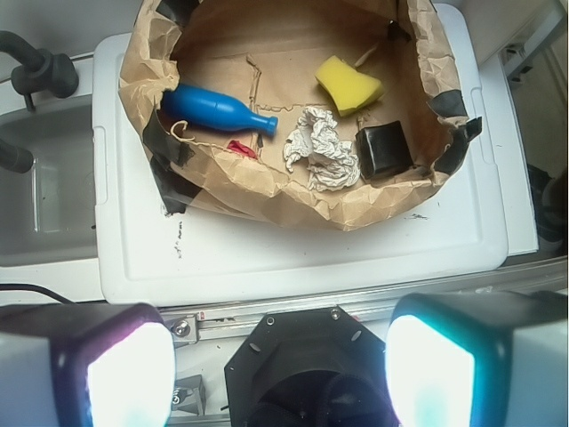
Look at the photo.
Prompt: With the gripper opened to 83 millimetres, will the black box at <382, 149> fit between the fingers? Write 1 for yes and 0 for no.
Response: 1

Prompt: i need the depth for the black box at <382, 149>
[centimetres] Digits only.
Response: 26.7

